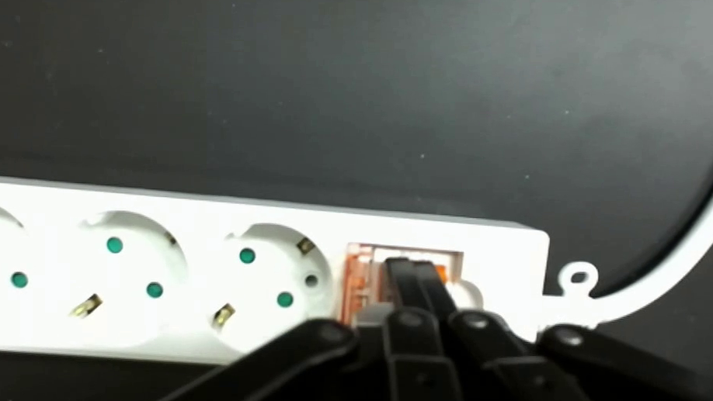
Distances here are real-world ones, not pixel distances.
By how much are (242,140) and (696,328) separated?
0.19m

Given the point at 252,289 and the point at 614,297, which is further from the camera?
the point at 614,297

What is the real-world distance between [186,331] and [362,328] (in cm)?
6.4

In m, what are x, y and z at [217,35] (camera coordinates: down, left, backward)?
(-0.057, 0.048, -0.197)

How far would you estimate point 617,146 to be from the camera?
22.1 centimetres

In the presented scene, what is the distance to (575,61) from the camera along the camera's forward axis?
217 millimetres

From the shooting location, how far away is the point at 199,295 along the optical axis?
0.563 ft

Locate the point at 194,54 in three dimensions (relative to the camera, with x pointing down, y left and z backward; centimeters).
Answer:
(-5.0, 5.6, -19.6)

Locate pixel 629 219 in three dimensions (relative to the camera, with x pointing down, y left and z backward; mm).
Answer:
(7, -102, -223)

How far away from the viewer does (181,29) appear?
0.640 feet

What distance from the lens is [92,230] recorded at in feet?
0.55

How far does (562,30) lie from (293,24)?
0.10 metres

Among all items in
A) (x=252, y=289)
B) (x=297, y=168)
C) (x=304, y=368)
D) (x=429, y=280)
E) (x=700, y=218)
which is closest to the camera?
(x=304, y=368)

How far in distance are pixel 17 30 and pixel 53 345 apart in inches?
4.18

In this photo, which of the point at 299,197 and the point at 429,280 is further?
the point at 299,197

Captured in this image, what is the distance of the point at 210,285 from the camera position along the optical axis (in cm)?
17.2

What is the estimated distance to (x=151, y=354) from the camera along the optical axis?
0.17 meters

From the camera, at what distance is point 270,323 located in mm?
179

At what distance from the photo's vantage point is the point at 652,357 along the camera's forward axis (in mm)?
118

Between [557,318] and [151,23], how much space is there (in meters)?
0.17

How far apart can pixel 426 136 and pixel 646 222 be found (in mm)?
91

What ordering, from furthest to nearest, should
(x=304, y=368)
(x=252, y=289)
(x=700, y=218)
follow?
(x=700, y=218) > (x=252, y=289) > (x=304, y=368)

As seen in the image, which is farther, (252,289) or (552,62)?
(552,62)
